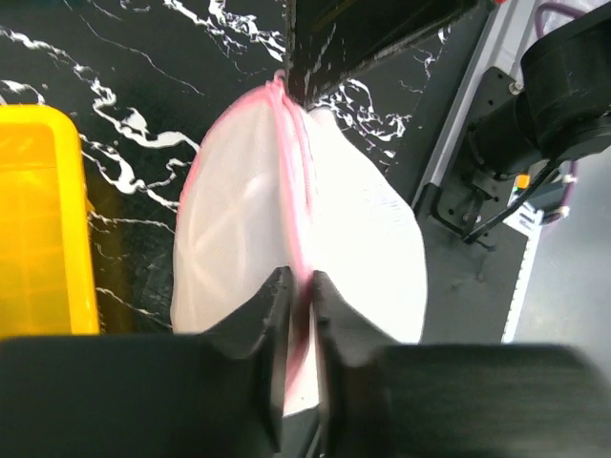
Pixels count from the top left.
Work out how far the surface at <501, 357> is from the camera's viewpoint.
Approx. 3.4 centimetres
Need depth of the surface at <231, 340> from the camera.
Approx. 7.8 centimetres
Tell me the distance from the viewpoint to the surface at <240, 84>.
Approx. 32.1 centimetres
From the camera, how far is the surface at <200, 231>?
Approx. 17.6 centimetres
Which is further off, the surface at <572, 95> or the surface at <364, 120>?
The surface at <364, 120>
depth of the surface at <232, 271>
Approx. 16.1 centimetres
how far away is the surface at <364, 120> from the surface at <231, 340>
Approx. 30.7 centimetres
